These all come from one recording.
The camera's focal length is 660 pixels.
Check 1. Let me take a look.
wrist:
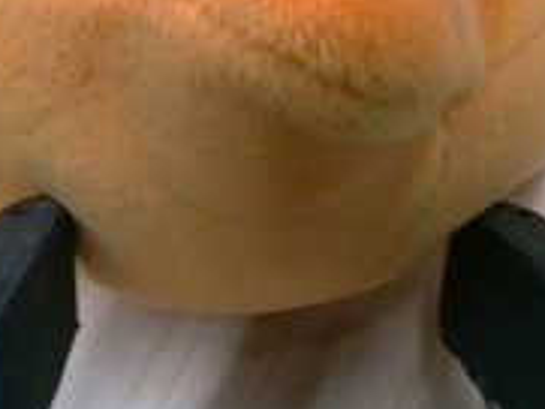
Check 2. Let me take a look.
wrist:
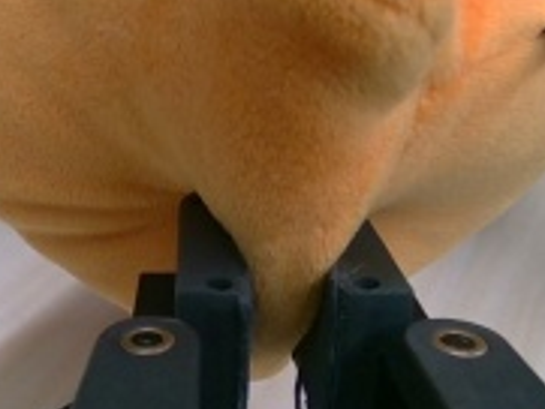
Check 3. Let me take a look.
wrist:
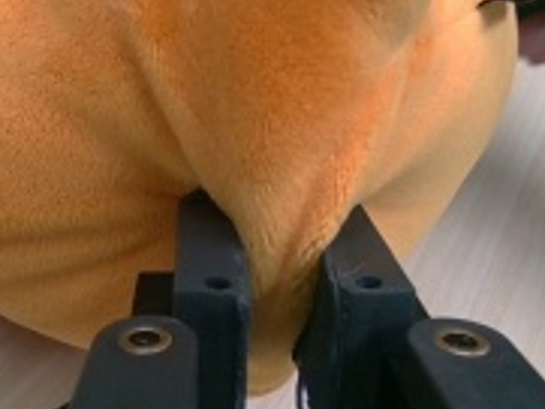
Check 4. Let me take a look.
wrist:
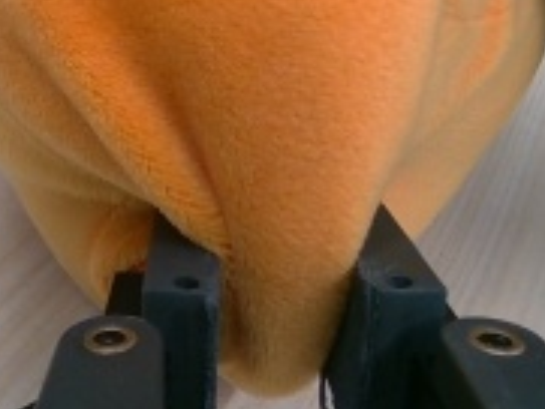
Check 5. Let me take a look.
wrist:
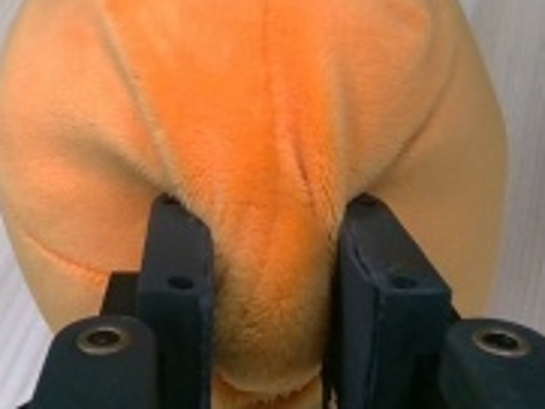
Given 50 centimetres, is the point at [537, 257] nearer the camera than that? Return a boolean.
True
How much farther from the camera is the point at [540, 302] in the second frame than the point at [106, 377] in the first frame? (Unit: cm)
18.3 centimetres
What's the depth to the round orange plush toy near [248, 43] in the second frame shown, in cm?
~7.8 centimetres
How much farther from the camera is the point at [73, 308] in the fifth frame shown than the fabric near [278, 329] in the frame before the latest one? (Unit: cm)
2.0 centimetres
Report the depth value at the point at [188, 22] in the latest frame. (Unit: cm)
~9.8 centimetres
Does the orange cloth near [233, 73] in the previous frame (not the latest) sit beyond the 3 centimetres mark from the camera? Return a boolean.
True
